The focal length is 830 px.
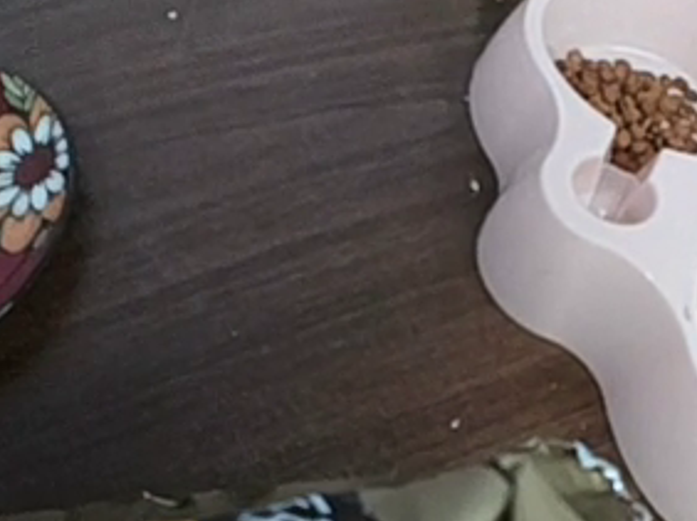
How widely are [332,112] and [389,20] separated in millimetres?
73

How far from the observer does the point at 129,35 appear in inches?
15.76

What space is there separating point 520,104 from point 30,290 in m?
0.216

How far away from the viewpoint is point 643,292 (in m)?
0.283

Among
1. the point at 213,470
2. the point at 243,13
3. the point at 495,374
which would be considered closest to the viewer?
the point at 213,470

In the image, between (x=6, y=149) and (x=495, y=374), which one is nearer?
(x=495, y=374)

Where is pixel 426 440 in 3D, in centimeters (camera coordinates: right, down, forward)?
(2.8, 6.5, 29.6)

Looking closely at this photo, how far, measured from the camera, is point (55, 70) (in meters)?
0.385

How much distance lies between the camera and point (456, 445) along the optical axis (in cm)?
29.6

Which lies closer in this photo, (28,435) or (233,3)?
(28,435)

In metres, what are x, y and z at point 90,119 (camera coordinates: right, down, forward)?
(-0.119, -0.065, 0.369)

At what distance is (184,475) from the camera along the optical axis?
0.927ft

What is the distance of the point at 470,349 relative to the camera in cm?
31.8

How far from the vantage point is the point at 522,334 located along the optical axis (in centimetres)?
32.3

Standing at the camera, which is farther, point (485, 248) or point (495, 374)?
point (485, 248)

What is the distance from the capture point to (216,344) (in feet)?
1.024

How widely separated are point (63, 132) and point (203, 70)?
0.263 feet

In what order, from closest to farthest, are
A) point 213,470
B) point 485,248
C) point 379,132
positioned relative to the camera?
point 213,470 → point 485,248 → point 379,132

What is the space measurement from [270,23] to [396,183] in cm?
11.9

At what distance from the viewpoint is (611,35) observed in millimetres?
403

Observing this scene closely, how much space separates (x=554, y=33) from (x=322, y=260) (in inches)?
6.38

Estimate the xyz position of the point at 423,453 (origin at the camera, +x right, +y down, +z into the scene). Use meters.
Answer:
(0.027, 0.069, 0.293)

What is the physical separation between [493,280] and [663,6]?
0.599 ft
